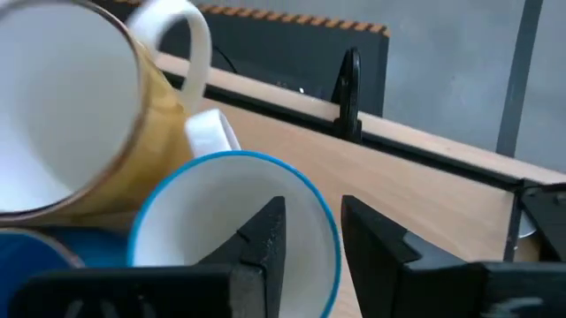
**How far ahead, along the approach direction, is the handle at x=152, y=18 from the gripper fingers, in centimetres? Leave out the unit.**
7.0

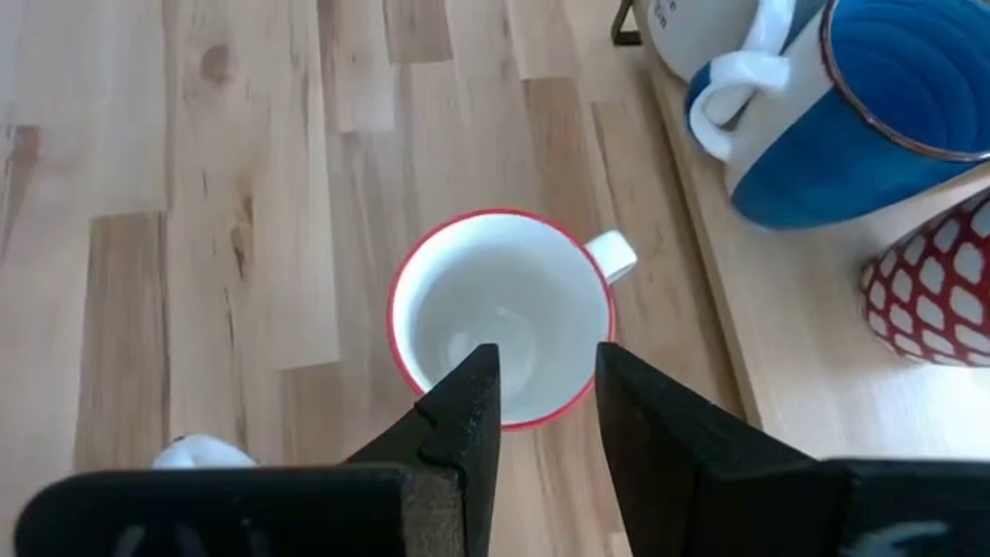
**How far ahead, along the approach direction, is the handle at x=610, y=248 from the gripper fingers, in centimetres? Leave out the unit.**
10.5

